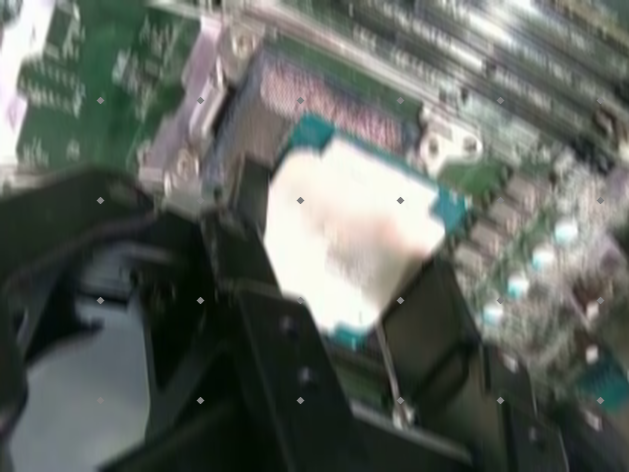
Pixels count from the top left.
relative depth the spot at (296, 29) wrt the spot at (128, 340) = -41 millimetres
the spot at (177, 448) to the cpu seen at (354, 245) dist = 84 millimetres
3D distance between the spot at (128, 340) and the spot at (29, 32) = 123 millimetres
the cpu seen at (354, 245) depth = 145 millimetres
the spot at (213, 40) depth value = 184 millimetres
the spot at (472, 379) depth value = 113 millimetres
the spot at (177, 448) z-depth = 68 millimetres
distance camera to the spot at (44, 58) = 198 millimetres
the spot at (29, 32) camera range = 147 millimetres
